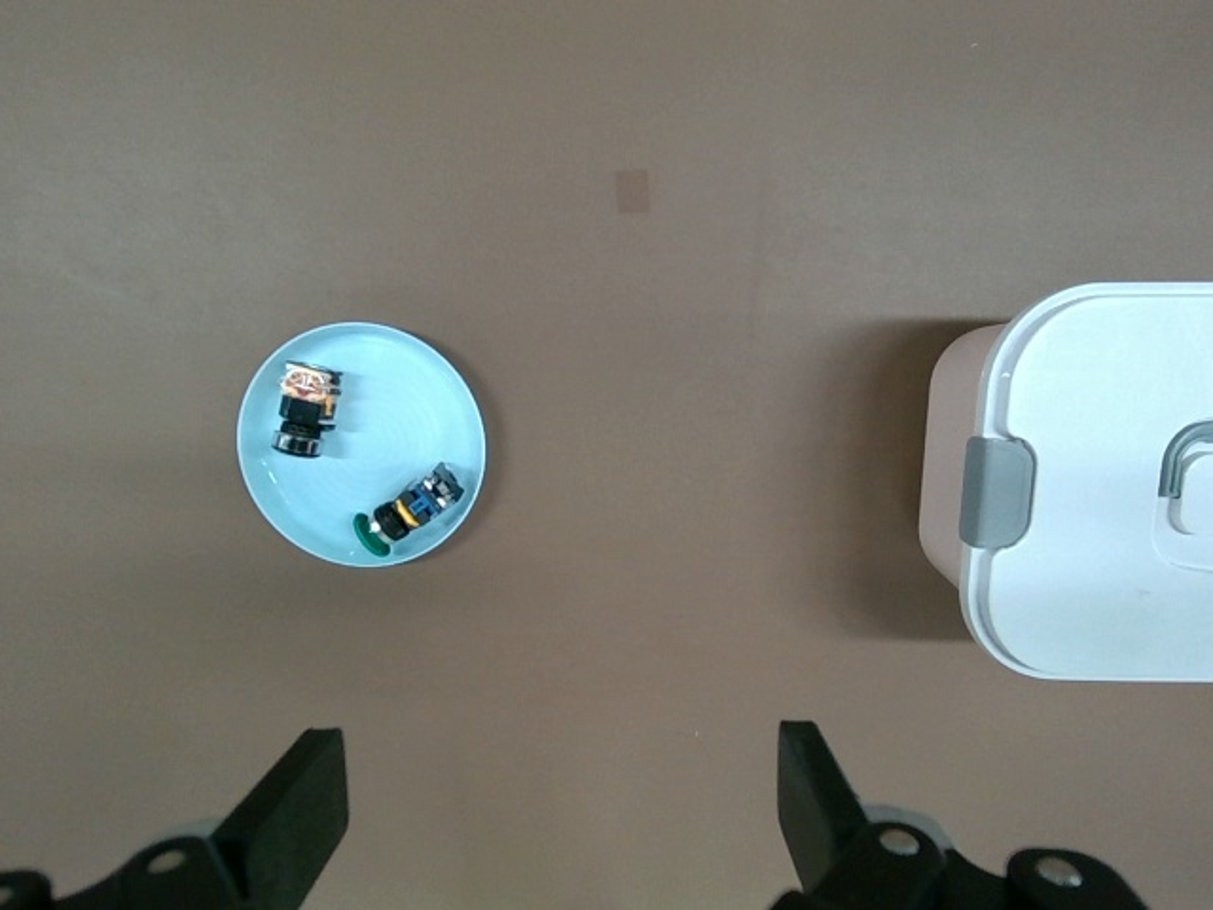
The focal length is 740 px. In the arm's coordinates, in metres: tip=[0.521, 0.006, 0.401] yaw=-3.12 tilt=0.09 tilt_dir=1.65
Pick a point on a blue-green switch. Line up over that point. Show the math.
Blue-green switch: at (408, 512)
Spot straight below the gripper: (596, 448)
Offset right in the picture ≈ -0.137 m
Offset up in the picture ≈ -0.037 m
Picture right, in the arm's axes = (cos(yaw), sin(yaw)) = (cos(-3.12), sin(-3.12)) = (-1.000, -0.022)
Picture up, in the arm's axes = (-sin(yaw), cos(yaw)) = (0.022, -1.000)
Move = offset right × picture right + offset up × picture up = -0.137 × (-1.000, -0.022) + (-0.037) × (0.022, -1.000) = (0.136, 0.040) m
Goal = tip + move = (0.521, 0.006) + (0.136, 0.040) = (0.657, 0.046) m
Distance to move = √(0.136² + 0.040²) = 0.142 m
Lined up already (within 0.02 m)? 0.142 ≥ 0.02, so no
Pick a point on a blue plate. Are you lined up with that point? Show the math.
Blue plate: at (389, 408)
Spot straight below the gripper: (596, 448)
Offset right in the picture ≈ -0.156 m
Offset up in the picture ≈ 0.035 m
Picture right, in the arm's axes = (cos(yaw), sin(yaw)) = (cos(-3.12), sin(-3.12)) = (-1.000, -0.022)
Picture up, in the arm's axes = (-sin(yaw), cos(yaw)) = (0.022, -1.000)
Move = offset right × picture right + offset up × picture up = -0.156 × (-1.000, -0.022) + 0.035 × (0.022, -1.000) = (0.157, -0.032) m
Goal = tip + move = (0.521, 0.006) + (0.157, -0.032) = (0.678, -0.026) m
Distance to move = √(0.157² + (-0.032)²) = 0.160 m
Lined up (within 0.02 m)? 0.160 ≥ 0.02, so no
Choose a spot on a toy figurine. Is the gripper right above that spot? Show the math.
Toy figurine: at (309, 406)
Spot straight below the gripper: (596, 448)
Offset right in the picture ≈ -0.206 m
Offset up in the picture ≈ 0.040 m
Picture right, in the arm's axes = (cos(yaw), sin(yaw)) = (cos(-3.12), sin(-3.12)) = (-1.000, -0.022)
Picture up, in the arm's axes = (-sin(yaw), cos(yaw)) = (0.022, -1.000)
Move = offset right × picture right + offset up × picture up = -0.206 × (-1.000, -0.022) + 0.040 × (0.022, -1.000) = (0.207, -0.035) m
Goal = tip + move = (0.521, 0.006) + (0.207, -0.035) = (0.728, -0.029) m
Distance to move = √(0.207² + (-0.035)²) = 0.210 m
Lined up (within 0.02 m)? 0.210 ≥ 0.02, so no
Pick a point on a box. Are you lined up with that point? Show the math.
Box: at (1100, 484)
Spot straight below the gripper: (596, 448)
Offset right in the picture ≈ 0.293 m
Offset up in the picture ≈ -0.003 m
Picture right, in the arm's axes = (cos(yaw), sin(yaw)) = (cos(-3.12), sin(-3.12)) = (-1.000, -0.022)
Picture up, in the arm's axes = (-sin(yaw), cos(yaw)) = (0.022, -1.000)
Move = offset right × picture right + offset up × picture up = 0.293 × (-1.000, -0.022) + (-0.003) × (0.022, -1.000) = (-0.293, -0.003) m
Goal = tip + move = (0.521, 0.006) + (-0.293, -0.003) = (0.228, 0.003) m
Distance to move = √((-0.293)² + (-0.003)²) = 0.293 m
Lined up (within 0.02 m)? 0.293 ≥ 0.02, so no
